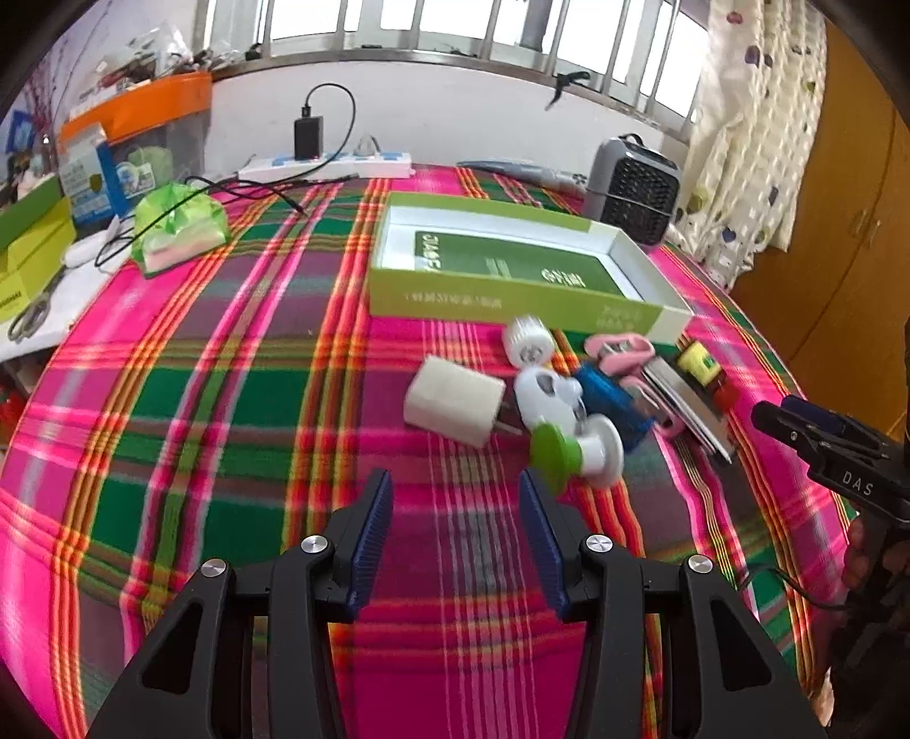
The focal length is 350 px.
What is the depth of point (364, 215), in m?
0.313
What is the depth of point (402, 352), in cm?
19.5
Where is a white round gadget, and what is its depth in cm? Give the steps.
Location: (529, 345)
Endpoints: (506, 352), (549, 332)
Size in pixels = √((549 − 506)² + (352 − 332)²) = 47 px
Actual size ≈ 2.6 cm
Distance from the camera = focal length × actual size / size in pixels = 350 × 2.6 / 47 = 19.4 cm
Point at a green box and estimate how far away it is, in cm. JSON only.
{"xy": [450, 257], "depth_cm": 27.1}
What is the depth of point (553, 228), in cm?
31.5
